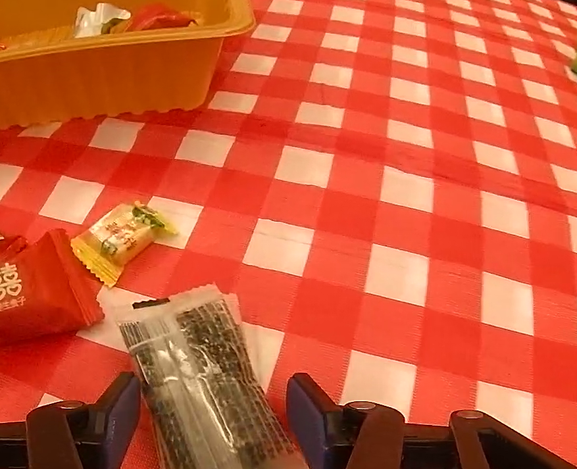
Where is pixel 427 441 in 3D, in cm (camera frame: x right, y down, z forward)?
(2.9, 4.0, 9.0)

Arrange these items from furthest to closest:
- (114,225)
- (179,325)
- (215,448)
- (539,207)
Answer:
(539,207) → (114,225) → (179,325) → (215,448)

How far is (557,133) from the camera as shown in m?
0.312

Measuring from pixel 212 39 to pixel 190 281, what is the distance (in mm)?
127

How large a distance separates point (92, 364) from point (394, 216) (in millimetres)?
157

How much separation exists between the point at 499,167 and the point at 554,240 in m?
0.058

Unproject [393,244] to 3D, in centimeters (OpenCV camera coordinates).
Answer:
(5.0, 0.4, 23.1)

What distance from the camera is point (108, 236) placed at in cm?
21.0

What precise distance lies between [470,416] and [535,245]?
176mm

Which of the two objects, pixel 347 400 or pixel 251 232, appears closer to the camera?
pixel 347 400

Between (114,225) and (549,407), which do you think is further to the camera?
(114,225)

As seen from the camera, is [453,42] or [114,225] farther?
[453,42]

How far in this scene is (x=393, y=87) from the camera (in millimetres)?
325

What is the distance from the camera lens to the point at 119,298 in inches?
7.97

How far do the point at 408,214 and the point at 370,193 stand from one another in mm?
22

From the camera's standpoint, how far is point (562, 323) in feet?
0.680

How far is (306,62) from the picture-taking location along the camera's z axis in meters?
0.341

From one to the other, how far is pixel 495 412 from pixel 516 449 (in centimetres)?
11.3

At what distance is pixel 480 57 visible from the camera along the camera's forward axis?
37.7 centimetres

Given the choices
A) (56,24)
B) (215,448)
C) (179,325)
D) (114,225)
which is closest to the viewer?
(215,448)

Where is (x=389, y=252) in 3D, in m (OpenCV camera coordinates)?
(0.047, 0.008, 0.227)

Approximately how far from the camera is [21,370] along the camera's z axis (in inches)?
6.89

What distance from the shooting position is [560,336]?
203 mm
